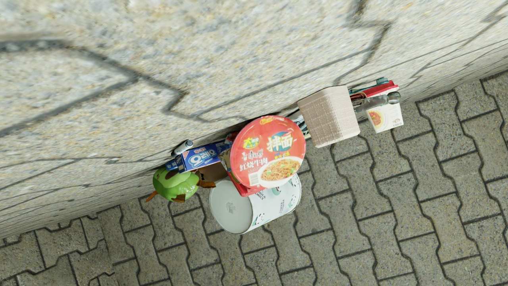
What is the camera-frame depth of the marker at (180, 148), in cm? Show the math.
Edge pixels: (171, 154), (192, 141)
Physical size across the line of sight ≈ 6.0 cm
Size in pixels = sqrt((192 - 171)^2 + (154 - 141)^2) = 25 px
Focal length ≈ 360 px
Depth = focal length * physical size / size in pixels = 360 * 6.0 / 25 = 86.4 cm
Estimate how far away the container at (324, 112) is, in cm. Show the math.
Edge pixels: (321, 89), (338, 141)
Physical size across the line of sight ≈ 11.9 cm
Size in pixels = sqrt((338 - 321)^2 + (141 - 89)^2) = 55 px
Depth = focal length * physical size / size in pixels = 360 * 11.9 / 55 = 77.9 cm
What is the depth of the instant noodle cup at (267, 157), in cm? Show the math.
Edge pixels: (229, 153), (305, 153)
Physical size across the line of sight ≈ 18.4 cm
Size in pixels = 305 - 229 = 76 px
Depth = focal length * physical size / size in pixels = 360 * 18.4 / 76 = 87.2 cm
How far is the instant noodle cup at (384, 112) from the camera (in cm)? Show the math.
Edge pixels: (379, 84), (386, 130)
Physical size across the line of sight ≈ 12.9 cm
Size in pixels = sqrt((386 - 379)^2 + (130 - 84)^2) = 47 px
Depth = focal length * physical size / size in pixels = 360 * 12.9 / 47 = 98.8 cm
